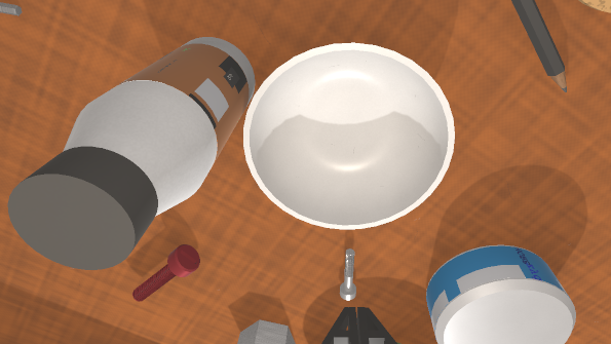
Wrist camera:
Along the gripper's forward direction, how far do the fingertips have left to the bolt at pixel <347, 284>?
Roughly 8.5 cm.
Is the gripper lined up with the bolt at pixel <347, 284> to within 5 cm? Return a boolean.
False
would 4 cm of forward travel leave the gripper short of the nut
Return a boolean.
True
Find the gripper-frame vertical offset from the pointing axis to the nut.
Down 13.0 cm.
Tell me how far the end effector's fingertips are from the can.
Roughly 12.5 cm.
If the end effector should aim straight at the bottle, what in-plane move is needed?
Left 6.3 cm and up 7.0 cm.
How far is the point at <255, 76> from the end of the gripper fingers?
Roughly 12.1 cm.
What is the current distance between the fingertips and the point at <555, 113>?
Roughly 14.9 cm.
